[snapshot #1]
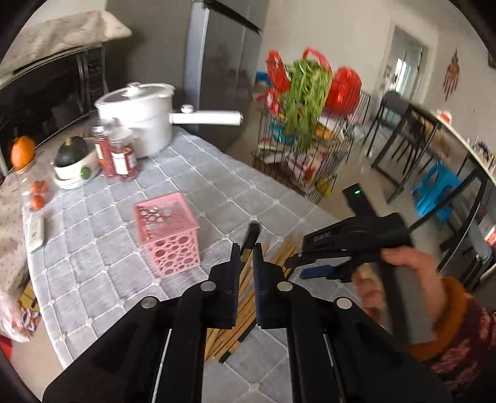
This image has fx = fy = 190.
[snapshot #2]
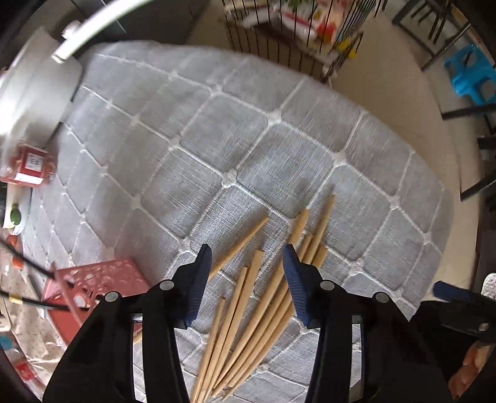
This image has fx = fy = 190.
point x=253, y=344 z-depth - 0.146 metres
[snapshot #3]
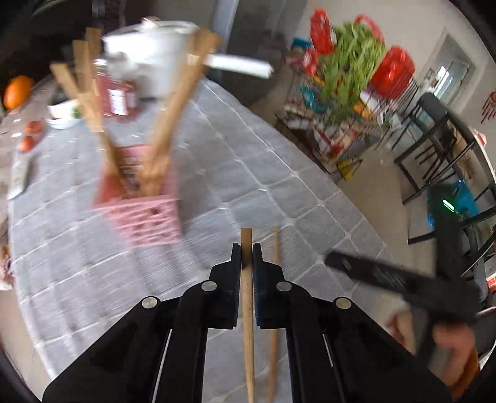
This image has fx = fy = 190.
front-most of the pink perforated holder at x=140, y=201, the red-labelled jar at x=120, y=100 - The pink perforated holder
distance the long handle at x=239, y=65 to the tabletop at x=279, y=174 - 0.289 metres
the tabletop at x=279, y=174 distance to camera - 0.320 metres
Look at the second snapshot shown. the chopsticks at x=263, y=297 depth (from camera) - 0.150 metres
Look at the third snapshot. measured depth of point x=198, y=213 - 0.250 metres
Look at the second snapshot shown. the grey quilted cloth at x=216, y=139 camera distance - 0.167 metres
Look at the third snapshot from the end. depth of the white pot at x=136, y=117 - 0.370 metres
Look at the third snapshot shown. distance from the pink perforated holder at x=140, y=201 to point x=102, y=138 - 0.072 metres
